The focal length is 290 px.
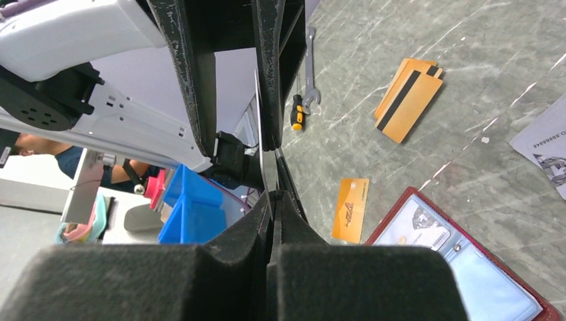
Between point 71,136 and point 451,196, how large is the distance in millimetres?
816

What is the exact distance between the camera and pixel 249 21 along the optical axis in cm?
15.9

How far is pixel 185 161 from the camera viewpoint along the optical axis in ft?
1.574

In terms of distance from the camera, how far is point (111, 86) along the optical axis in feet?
1.282

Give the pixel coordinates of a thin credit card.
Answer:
(269, 172)

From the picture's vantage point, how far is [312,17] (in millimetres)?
656

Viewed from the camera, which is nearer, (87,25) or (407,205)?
(87,25)

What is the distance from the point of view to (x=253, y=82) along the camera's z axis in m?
0.784

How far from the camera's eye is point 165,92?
0.733 meters

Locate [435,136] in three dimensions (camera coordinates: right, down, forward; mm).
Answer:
(165, -25, 322)

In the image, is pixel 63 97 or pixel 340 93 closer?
pixel 63 97

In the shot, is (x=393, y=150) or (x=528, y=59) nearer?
(x=528, y=59)

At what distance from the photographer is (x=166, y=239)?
29.81 inches

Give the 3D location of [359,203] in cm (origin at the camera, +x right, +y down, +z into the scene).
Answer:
(9.5, 5.9, 38.7)

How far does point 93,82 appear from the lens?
37.6 centimetres

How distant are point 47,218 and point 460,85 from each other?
3.592 metres

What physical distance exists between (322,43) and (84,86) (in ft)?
1.382

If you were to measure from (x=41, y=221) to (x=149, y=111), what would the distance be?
3.235 metres
